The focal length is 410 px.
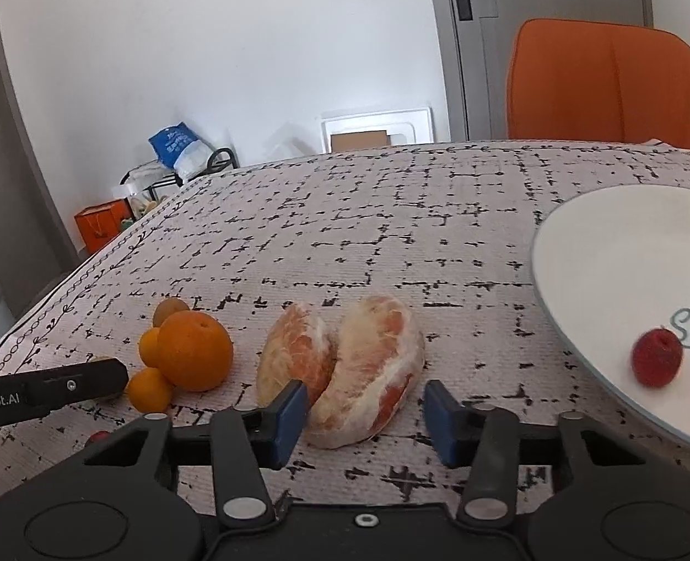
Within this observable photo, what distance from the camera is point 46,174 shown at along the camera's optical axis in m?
2.063

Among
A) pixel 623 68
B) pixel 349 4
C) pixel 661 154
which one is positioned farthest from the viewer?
pixel 349 4

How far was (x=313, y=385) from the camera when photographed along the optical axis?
174 mm

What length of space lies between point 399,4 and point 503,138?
2.235 feet

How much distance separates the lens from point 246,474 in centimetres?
6.7

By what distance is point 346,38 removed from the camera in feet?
4.787

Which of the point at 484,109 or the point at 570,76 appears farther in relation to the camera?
the point at 484,109

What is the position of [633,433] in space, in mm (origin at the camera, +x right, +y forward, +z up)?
(114, 125, -60)

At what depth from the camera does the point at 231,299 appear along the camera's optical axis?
0.261 metres

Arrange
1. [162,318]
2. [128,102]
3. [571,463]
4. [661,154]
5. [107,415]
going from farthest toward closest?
[128,102] → [661,154] → [162,318] → [107,415] → [571,463]

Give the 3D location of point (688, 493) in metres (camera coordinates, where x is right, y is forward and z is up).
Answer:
(0.058, 0.044, -0.036)

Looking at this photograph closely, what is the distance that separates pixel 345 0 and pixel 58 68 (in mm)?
1747

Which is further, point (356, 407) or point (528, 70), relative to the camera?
point (528, 70)

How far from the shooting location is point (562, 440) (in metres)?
0.073

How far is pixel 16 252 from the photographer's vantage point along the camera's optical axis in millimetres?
1962

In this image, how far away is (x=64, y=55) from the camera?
169.6cm

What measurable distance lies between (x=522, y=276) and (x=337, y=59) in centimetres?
159.0

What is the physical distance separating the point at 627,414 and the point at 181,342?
7.97 inches

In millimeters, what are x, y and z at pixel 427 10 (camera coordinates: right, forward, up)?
(301, 1310, 1035)

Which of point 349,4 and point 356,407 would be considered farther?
point 349,4

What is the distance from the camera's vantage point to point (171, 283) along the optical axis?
0.294m

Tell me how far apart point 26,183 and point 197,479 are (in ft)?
9.071

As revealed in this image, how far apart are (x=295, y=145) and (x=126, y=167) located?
1.067 metres
